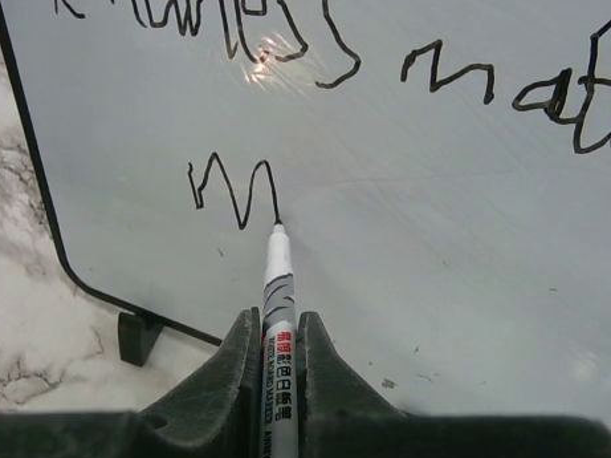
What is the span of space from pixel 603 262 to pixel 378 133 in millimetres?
79

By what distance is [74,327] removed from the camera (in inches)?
11.38

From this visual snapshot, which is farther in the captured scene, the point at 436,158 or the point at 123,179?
the point at 123,179

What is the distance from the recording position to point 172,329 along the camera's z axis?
0.284m

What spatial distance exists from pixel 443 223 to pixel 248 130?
0.074 m

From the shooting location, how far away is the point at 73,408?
0.872 ft

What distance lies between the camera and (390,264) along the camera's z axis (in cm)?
18.8

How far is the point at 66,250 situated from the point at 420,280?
183mm

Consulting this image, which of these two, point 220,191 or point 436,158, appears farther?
point 220,191

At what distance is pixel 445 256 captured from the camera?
0.177 metres

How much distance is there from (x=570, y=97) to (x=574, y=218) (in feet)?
0.119

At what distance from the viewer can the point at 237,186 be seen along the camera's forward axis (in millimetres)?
198

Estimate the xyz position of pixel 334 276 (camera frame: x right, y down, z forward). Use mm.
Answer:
(11, 19, 202)

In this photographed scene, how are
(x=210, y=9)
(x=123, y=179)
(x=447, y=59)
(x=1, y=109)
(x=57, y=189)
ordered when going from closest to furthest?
(x=447, y=59)
(x=210, y=9)
(x=123, y=179)
(x=57, y=189)
(x=1, y=109)

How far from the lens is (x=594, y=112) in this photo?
136mm

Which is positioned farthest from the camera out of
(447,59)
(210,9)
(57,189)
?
(57,189)

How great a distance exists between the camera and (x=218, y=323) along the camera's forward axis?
248 millimetres

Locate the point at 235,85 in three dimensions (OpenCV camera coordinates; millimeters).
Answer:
(-23, -47, 175)

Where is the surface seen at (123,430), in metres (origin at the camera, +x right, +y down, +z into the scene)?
(-0.014, 0.016, 0.040)

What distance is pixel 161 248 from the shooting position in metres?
0.236

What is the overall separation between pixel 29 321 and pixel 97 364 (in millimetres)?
52

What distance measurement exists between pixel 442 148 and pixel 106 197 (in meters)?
0.149

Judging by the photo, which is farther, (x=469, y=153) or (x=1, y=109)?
(x=1, y=109)
